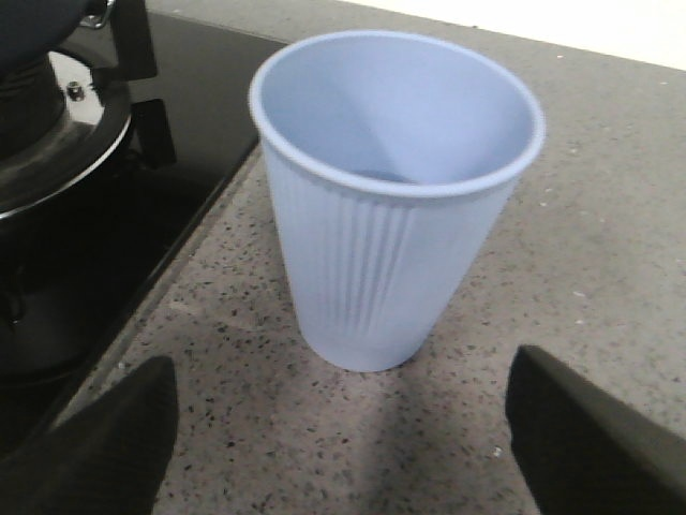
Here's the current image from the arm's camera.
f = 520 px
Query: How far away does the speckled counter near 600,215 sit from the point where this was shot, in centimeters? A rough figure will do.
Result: 29 cm.
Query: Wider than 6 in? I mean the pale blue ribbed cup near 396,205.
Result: No.
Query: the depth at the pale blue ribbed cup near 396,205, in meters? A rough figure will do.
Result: 0.13 m.
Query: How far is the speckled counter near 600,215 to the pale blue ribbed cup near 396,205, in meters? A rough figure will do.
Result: 0.20 m.
